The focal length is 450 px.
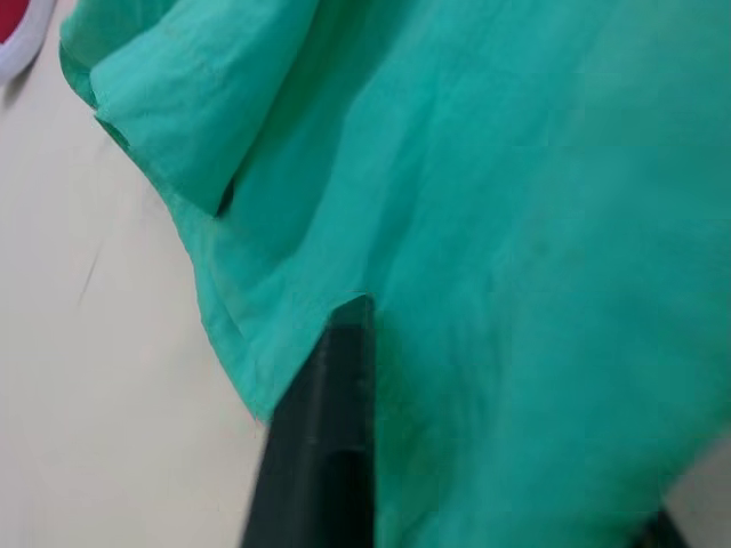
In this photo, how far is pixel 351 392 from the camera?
6.8 cm

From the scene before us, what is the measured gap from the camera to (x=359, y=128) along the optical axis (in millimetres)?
115

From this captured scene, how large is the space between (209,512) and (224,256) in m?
0.089

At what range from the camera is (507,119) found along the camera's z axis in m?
0.092

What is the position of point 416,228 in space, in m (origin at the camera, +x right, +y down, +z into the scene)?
(0.011, -0.010, 0.101)

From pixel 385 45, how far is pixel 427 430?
0.093 metres

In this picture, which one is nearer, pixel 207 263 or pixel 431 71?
pixel 431 71

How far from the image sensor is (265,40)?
11.5 centimetres

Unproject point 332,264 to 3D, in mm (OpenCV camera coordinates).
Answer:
(-8, -2, 112)

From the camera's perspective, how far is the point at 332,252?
113 millimetres

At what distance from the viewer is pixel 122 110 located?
133 millimetres

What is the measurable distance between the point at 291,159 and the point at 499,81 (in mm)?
60

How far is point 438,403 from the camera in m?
0.092

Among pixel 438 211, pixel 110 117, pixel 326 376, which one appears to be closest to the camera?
pixel 326 376

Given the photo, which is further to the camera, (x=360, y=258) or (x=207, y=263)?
(x=207, y=263)

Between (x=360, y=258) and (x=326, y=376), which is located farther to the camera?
(x=360, y=258)

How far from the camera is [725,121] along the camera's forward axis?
79 millimetres

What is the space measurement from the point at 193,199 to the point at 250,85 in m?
0.039

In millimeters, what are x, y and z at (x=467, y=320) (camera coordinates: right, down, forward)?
(21, 9, 92)

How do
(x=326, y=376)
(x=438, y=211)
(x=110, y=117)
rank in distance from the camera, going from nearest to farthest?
(x=326, y=376), (x=438, y=211), (x=110, y=117)

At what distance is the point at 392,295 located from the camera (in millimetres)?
101

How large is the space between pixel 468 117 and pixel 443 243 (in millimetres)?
28
